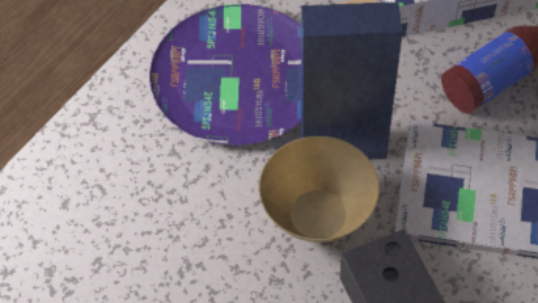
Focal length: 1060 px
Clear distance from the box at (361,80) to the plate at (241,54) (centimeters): 0.5
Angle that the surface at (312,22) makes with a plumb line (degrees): 90
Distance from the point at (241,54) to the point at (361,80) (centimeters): 25.3
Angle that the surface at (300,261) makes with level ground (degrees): 0
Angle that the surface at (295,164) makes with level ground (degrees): 61
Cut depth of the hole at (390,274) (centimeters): 0.9
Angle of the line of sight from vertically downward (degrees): 32
